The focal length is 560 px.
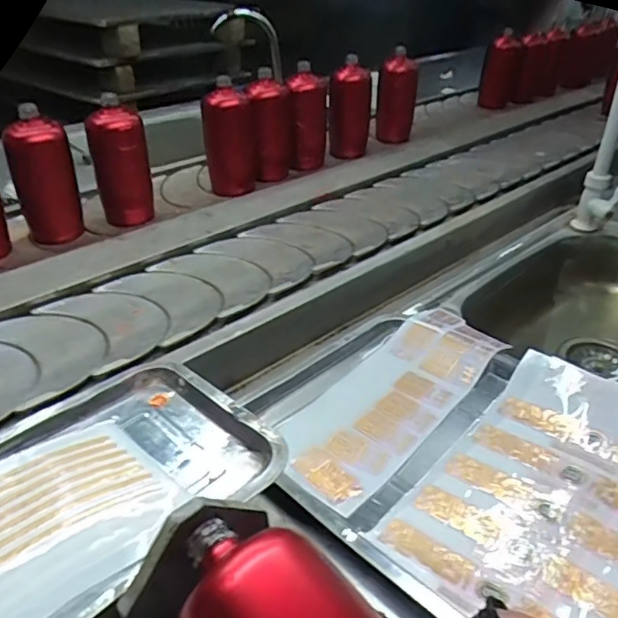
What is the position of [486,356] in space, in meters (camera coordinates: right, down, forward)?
(0.193, 0.052, 0.615)

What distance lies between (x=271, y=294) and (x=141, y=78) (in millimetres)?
1345

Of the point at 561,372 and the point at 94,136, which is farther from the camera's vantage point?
the point at 94,136

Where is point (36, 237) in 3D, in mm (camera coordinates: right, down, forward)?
(-413, -109, 855)

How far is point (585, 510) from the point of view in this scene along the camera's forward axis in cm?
45.0

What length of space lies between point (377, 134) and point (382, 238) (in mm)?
566

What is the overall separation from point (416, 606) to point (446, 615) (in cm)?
2.1

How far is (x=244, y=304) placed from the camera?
2.217 ft

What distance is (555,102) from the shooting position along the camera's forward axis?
149.8 cm

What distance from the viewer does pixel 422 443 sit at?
20.47 inches

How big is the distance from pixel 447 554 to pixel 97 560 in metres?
0.25

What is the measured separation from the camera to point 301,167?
3.729ft

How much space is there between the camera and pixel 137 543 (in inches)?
14.78

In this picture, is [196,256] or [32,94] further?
[32,94]

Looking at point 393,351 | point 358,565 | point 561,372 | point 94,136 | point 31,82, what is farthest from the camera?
point 31,82

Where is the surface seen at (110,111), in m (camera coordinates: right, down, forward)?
(-0.294, -0.292, 0.838)

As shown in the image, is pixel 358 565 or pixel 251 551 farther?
pixel 358 565

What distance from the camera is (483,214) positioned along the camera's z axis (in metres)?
0.91

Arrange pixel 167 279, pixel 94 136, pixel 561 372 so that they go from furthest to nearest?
pixel 94 136
pixel 167 279
pixel 561 372

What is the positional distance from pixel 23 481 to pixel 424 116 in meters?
1.39

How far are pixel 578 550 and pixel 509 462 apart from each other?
0.304 feet

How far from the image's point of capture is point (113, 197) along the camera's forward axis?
0.89 m

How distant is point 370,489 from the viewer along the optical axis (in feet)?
1.56
